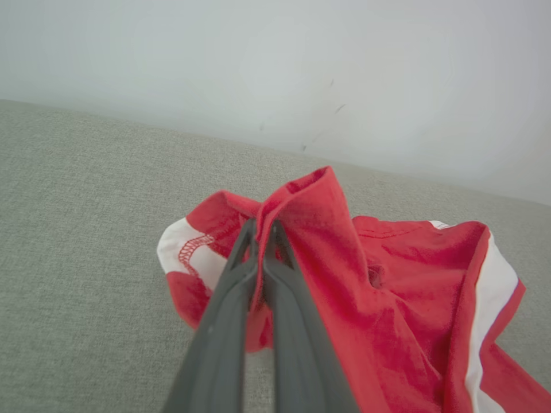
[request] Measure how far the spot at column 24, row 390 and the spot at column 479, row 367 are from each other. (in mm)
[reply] Close to 247 mm.
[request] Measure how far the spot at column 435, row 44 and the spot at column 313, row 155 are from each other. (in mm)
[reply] Close to 246 mm.
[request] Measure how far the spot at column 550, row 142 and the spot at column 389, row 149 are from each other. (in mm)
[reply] Close to 341 mm.
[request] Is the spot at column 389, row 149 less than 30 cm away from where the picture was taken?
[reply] nope
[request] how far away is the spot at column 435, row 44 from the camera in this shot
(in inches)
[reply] 15.8 in from the camera.
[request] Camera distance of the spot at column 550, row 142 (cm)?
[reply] 57.0 cm from the camera.
